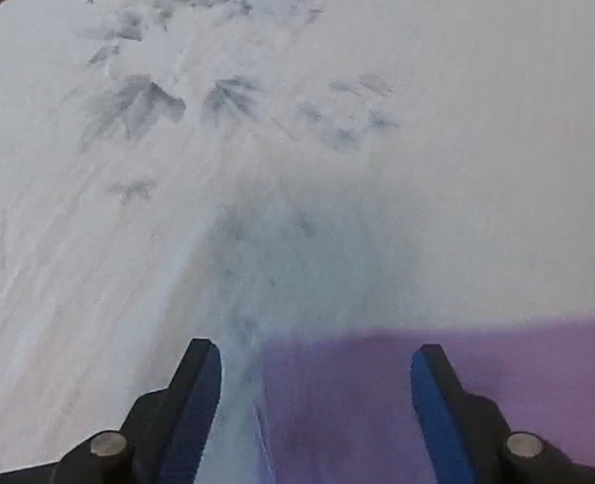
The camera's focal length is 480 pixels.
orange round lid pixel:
orange round lid not visible
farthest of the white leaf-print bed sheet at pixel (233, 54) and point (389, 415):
the white leaf-print bed sheet at pixel (233, 54)
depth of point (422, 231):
193mm
